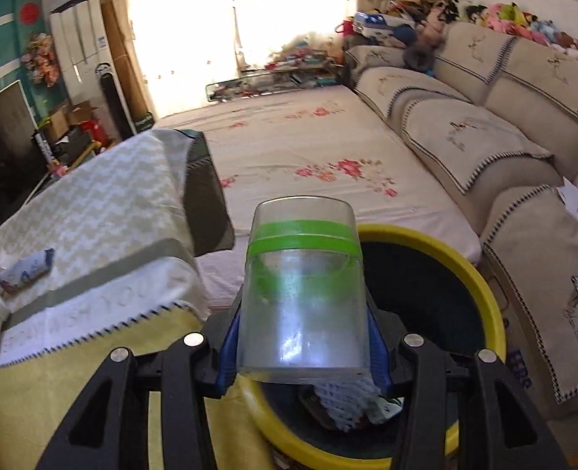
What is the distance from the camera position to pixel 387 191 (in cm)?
98.9

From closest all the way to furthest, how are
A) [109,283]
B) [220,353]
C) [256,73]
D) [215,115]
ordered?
[220,353] < [109,283] < [215,115] < [256,73]

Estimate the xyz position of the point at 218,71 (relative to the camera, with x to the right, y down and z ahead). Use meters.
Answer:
(-0.736, -1.633, 2.145)

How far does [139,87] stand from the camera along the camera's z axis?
1.995 metres

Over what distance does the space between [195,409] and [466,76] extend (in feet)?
6.195

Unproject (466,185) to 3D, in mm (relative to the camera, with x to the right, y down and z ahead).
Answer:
(621, -171, 735)

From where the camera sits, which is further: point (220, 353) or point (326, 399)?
point (326, 399)

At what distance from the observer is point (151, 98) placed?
7.185 feet

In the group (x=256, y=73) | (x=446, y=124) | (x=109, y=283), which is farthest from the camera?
(x=256, y=73)

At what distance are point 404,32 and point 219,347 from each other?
227.8cm

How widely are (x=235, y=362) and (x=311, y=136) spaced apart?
1426 mm

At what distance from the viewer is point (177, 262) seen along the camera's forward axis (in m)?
0.203

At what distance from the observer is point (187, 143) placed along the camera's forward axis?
0.393 meters

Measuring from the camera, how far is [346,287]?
8.9cm

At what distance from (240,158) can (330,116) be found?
0.707 m

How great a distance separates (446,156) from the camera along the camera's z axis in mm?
839

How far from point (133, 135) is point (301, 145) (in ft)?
5.756

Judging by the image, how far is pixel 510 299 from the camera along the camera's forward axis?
579 mm

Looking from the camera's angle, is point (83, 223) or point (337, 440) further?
point (83, 223)

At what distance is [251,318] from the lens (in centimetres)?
8.7

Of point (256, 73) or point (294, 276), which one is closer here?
point (294, 276)

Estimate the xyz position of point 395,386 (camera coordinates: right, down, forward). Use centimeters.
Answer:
(3.1, 4.5, 6.2)

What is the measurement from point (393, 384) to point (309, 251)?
0.054m
